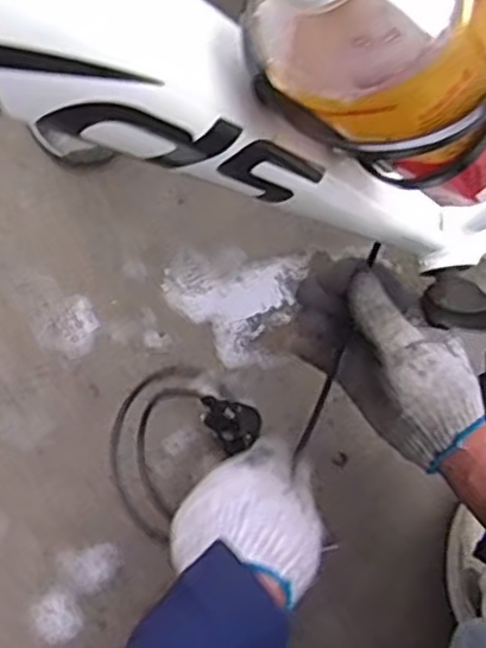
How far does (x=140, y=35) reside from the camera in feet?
0.728

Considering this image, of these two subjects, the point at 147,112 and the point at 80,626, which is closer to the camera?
the point at 147,112

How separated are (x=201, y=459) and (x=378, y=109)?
1.979ft

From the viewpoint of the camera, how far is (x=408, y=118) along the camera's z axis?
0.235 metres

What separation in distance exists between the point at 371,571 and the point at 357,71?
0.643 metres

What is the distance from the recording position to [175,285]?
846mm

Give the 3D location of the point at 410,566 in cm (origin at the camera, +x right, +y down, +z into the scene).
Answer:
(15.4, 22.4, 78.7)

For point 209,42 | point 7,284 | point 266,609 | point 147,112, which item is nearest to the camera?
point 147,112

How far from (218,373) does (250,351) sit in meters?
0.039

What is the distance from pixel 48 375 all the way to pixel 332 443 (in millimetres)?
289

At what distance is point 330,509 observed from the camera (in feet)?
2.598

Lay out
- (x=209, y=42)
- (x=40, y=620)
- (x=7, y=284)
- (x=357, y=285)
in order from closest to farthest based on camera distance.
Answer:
(x=209, y=42), (x=357, y=285), (x=40, y=620), (x=7, y=284)

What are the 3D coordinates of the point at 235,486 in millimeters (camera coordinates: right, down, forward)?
(-5, 105, 544)

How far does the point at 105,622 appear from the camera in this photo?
2.483 ft

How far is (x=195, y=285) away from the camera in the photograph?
849 mm

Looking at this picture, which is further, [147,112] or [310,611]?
[310,611]

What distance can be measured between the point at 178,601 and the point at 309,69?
1.125 feet

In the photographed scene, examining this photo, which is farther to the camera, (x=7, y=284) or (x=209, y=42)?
(x=7, y=284)

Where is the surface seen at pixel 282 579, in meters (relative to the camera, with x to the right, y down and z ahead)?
(0.023, 0.150, 0.498)

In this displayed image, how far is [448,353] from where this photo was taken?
0.558m

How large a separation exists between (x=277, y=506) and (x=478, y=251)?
0.215m

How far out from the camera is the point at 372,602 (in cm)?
77.4

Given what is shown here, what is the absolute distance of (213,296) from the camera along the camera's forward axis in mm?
846
